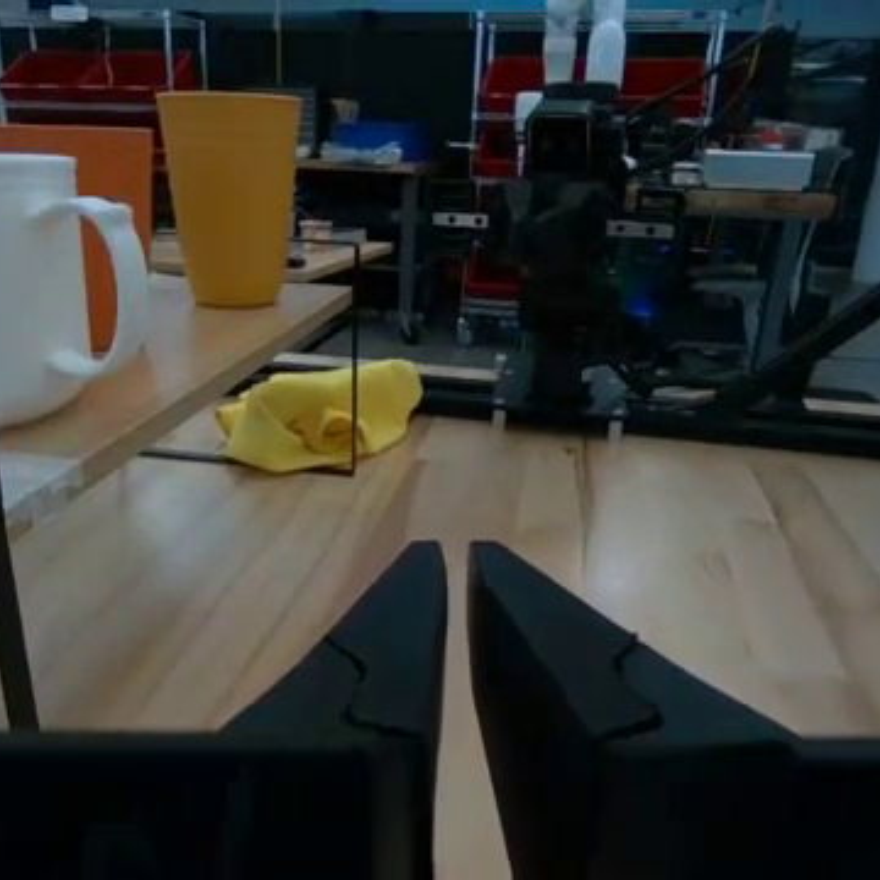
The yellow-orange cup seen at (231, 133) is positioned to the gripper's left.
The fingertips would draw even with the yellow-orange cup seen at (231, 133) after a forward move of 40.0 centimetres.
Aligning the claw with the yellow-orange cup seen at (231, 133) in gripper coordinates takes 10.9 centimetres left and 7.1 centimetres up.
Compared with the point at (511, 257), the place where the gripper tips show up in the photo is lower.
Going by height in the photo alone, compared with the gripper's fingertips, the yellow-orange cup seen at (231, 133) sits higher.
